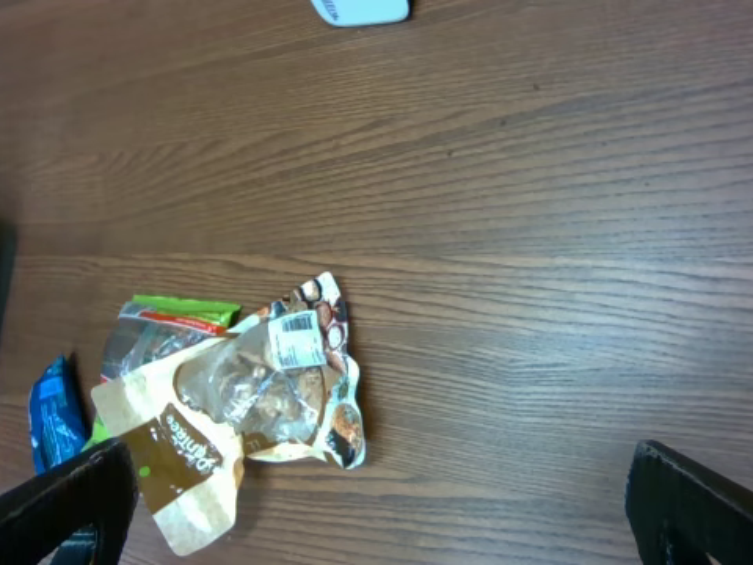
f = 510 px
1. Need depth of the packet at 185,448 from the camera. (Unit: millimetres) Roughly is fine.
409 millimeters.
2. The white label at 294,330 — how wide is it in reality, in millimetres? Roughly is fine.
40 millimeters.
3. Next, the distance between the packet at 185,448 and the white label at 294,330. (Unit: millimetres) Roughly is fine.
131 millimeters.
4. How far into the scene is the white label at 294,330, counting from the camera, in millimetres? Roughly is fine.
403 millimeters.
